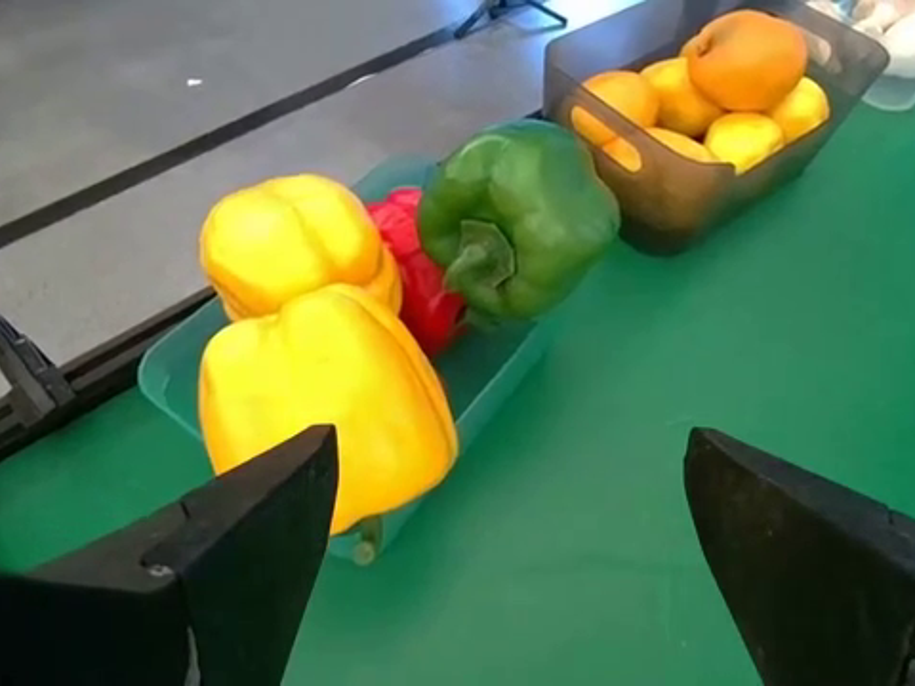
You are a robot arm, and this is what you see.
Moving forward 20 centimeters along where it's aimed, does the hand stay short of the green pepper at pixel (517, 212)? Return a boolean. false
